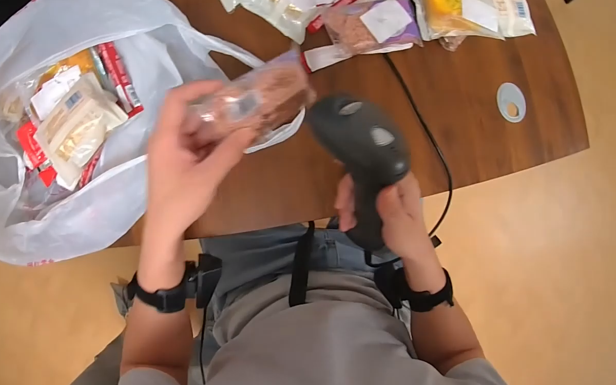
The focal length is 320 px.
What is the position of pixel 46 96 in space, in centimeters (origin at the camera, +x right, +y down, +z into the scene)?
(-34.9, -12.6, 30.0)

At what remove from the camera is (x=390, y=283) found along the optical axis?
403mm

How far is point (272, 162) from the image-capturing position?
0.373 metres

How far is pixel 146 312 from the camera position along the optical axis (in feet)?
1.071

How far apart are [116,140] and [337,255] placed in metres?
0.368

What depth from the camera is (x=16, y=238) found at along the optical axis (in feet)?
0.950

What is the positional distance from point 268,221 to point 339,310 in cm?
14.8

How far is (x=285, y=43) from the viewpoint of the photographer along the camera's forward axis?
370 millimetres

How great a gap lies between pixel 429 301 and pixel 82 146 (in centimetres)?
47.8

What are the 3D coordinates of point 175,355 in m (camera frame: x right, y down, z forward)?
(-0.162, 0.219, 0.346)

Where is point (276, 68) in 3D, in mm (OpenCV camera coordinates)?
(-26, -112, 268)

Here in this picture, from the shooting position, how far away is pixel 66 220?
338 mm

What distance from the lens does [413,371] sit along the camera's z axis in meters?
0.277

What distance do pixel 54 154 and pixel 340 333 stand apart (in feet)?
1.364

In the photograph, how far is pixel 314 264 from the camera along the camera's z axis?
49.6 centimetres

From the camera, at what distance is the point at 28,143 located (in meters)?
0.316

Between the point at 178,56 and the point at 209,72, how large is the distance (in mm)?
52
